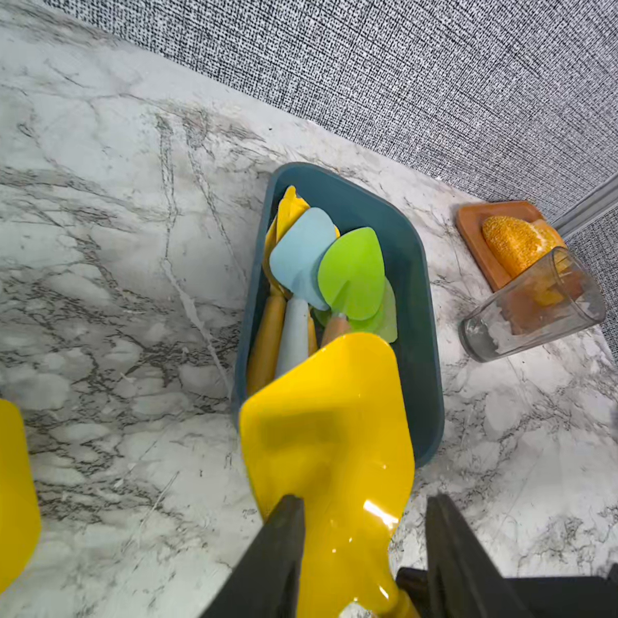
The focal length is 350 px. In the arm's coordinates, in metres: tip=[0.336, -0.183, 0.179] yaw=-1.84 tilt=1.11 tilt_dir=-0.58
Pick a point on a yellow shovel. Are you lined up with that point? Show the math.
Yellow shovel: pixel (325, 430)
Where the gripper would land, going straight down: (217, 528)
Offset right in the picture ≈ 0.000 m
Offset up in the picture ≈ 0.025 m
Picture right, in the arm's axes = (cos(yaw), sin(yaw)) = (cos(-1.84), sin(-1.84)) = (-0.266, -0.964)
Picture up, in the arm's axes = (-sin(yaw), cos(yaw)) = (0.964, -0.266)
Move = offset right × picture right + offset up × picture up = 0.000 × (-0.266, -0.964) + 0.025 × (0.964, -0.266) = (0.024, -0.007) m
Goal = tip + move = (0.336, -0.183) + (0.024, -0.007) = (0.360, -0.190) m
Distance to move = √(0.024² + (-0.007)²) = 0.025 m
Lined up (within 0.02 m)? 0.025 ≥ 0.02, so no
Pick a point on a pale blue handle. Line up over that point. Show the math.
Pale blue handle: pixel (294, 346)
Where the gripper would land, going straight down: (217, 528)
Offset right in the picture ≈ 0.024 m
Offset up in the picture ≈ 0.108 m
Picture right, in the arm's axes = (cos(yaw), sin(yaw)) = (cos(-1.84), sin(-1.84)) = (-0.266, -0.964)
Picture up, in the arm's axes = (-sin(yaw), cos(yaw)) = (0.964, -0.266)
Move = offset right × picture right + offset up × picture up = 0.024 × (-0.266, -0.964) + 0.108 × (0.964, -0.266) = (0.098, -0.052) m
Goal = tip + move = (0.336, -0.183) + (0.098, -0.052) = (0.434, -0.235) m
Distance to move = √(0.098² + (-0.052)²) = 0.111 m
Already lined up (within 0.02 m)? 0.111 ≥ 0.02, so no
